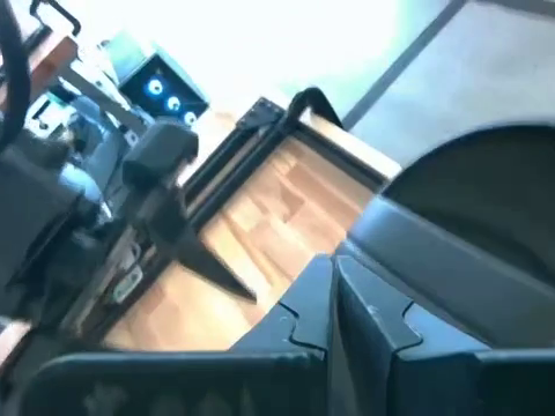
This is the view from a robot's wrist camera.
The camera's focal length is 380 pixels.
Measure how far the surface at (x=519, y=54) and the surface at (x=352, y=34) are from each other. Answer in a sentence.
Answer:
The actual distance between the surface at (x=519, y=54) and the surface at (x=352, y=34) is close to 78.6 centimeters.
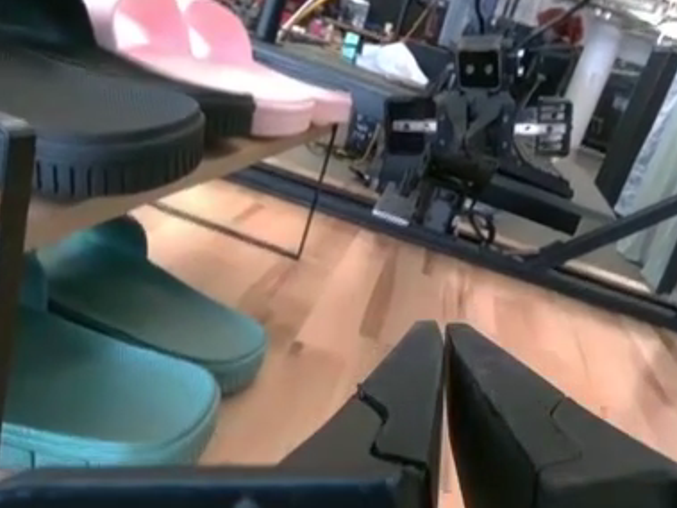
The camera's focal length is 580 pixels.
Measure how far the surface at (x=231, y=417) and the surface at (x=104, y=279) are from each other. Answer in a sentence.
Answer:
The actual distance between the surface at (x=231, y=417) and the surface at (x=104, y=279) is close to 12.6 centimeters.
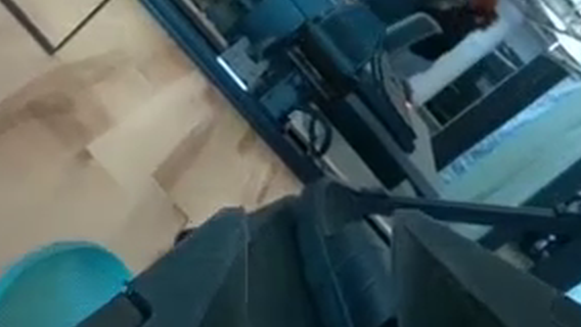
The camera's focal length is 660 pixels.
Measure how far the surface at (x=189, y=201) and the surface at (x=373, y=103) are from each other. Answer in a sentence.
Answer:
The actual distance between the surface at (x=189, y=201) and the surface at (x=373, y=103) is close to 56.0 centimeters.
